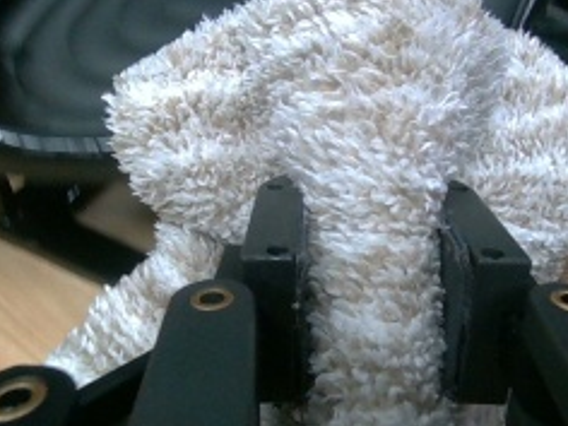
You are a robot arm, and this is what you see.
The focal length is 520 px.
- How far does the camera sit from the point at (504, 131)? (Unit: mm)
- 113mm.
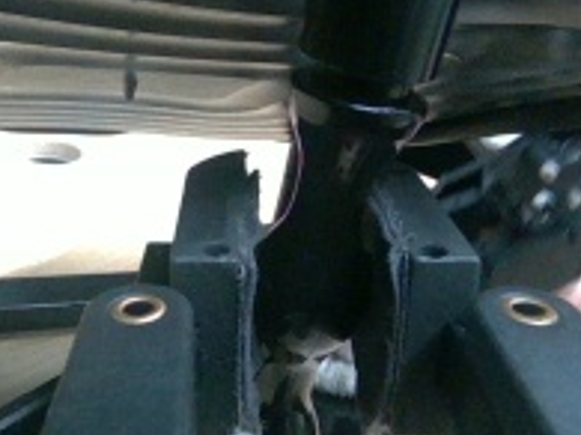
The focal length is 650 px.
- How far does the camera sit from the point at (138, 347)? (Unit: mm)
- 67mm.
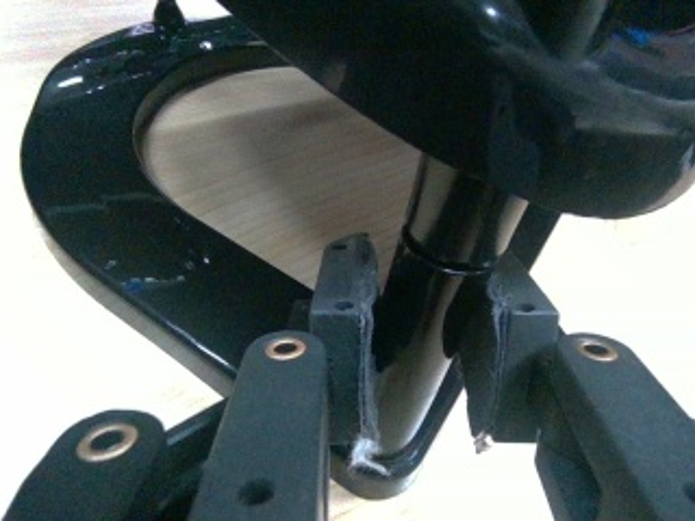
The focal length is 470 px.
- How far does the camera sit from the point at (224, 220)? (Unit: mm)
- 194mm.
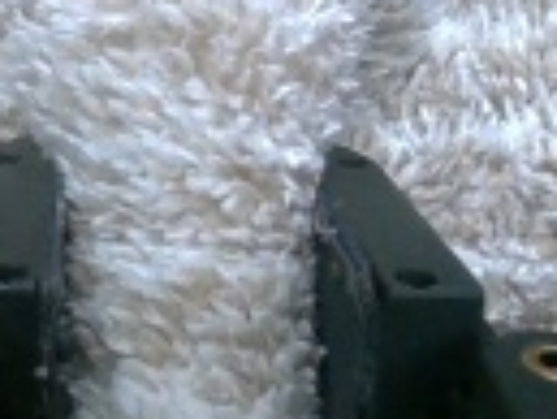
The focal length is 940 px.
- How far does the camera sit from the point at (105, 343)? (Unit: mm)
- 90mm.
